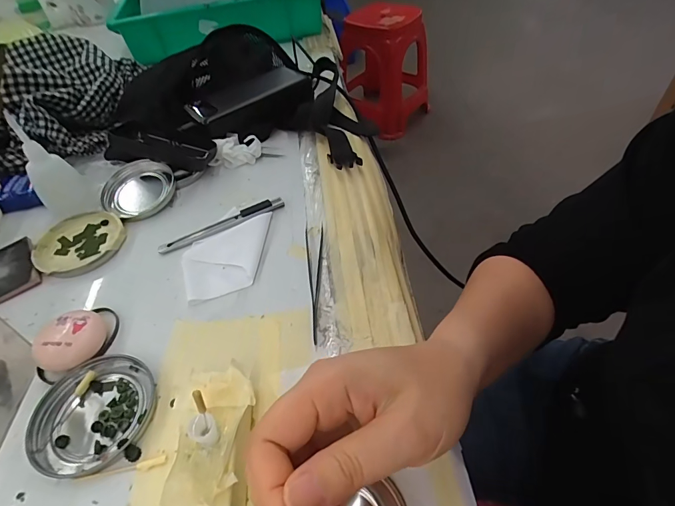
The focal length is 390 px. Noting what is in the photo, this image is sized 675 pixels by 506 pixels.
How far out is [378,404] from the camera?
0.175 m

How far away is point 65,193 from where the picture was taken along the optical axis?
39.4 cm

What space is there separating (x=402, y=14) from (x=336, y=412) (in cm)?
189.8

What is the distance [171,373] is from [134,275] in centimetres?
11.1

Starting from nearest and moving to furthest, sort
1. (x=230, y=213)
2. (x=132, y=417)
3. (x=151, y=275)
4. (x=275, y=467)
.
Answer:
(x=275, y=467), (x=132, y=417), (x=151, y=275), (x=230, y=213)

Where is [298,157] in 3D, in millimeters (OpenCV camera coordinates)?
(-46, -113, 458)

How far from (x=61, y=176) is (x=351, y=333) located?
0.331 meters

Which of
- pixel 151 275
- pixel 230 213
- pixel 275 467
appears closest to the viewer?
pixel 275 467

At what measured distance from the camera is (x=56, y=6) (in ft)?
2.854

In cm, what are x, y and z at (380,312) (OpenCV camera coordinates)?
(3.4, 4.7, 30.5)

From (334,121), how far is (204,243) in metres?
0.239

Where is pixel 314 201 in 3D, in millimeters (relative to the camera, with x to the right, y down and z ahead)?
(-23, -53, 399)

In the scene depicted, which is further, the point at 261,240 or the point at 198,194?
the point at 198,194

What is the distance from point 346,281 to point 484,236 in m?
1.323

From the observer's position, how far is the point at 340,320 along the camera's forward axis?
0.995ft

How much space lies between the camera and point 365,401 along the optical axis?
0.571 ft

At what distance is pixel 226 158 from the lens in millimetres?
444

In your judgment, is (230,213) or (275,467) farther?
(230,213)

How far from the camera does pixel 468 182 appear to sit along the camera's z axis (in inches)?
54.85

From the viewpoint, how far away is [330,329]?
11.76 inches

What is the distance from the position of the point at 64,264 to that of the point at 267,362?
228 millimetres

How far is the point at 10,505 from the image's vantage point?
233 mm

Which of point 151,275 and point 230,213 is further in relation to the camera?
point 230,213
